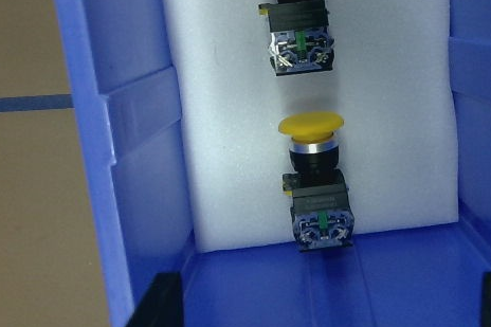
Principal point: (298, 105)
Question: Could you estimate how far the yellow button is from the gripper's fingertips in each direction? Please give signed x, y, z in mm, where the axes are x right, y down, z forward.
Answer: (-7, -45, 114)

